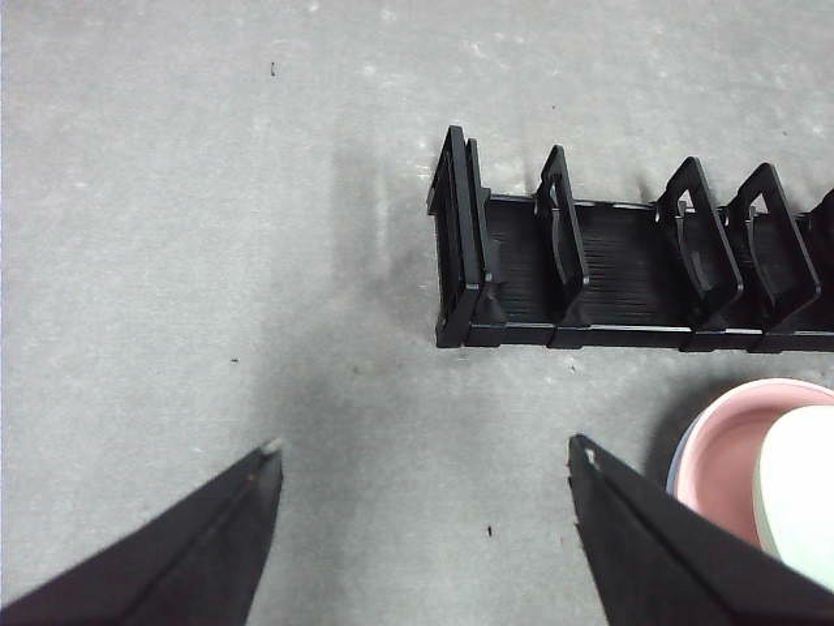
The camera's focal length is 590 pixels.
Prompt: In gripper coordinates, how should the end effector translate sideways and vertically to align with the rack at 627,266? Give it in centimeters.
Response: The sideways and vertical offset from the gripper's axis to the rack at 627,266 is 14.7 centimeters right and 4.9 centimeters down.

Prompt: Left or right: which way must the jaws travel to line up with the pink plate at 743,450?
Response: For the pink plate at 743,450, it's right.

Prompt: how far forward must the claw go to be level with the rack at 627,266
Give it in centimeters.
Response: 31.6 centimeters.

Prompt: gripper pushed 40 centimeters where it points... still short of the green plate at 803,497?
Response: No

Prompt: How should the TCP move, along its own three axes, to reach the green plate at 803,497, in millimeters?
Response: The gripper should go 205 millimeters right, 138 millimeters down and 165 millimeters forward.

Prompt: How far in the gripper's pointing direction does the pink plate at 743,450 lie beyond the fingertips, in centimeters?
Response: Around 21.8 centimeters to go.

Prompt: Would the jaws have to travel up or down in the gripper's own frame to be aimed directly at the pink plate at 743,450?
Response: To aim directly at the pink plate at 743,450, the end effector must shift, in its own frame, down.

